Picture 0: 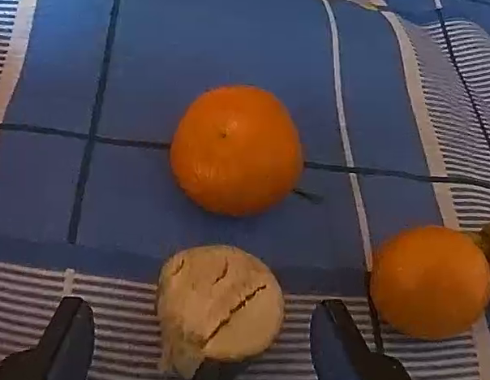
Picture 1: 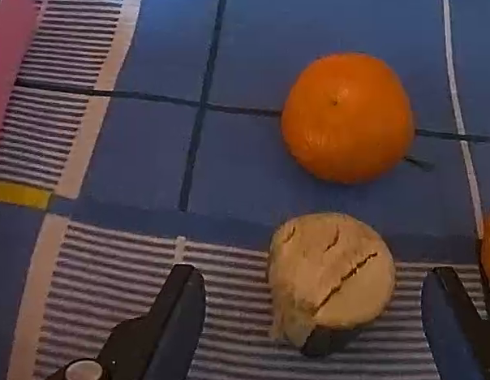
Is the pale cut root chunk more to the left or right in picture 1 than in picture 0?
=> right
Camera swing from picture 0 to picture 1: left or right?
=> left
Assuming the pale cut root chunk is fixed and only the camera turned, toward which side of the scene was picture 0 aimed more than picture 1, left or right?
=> right
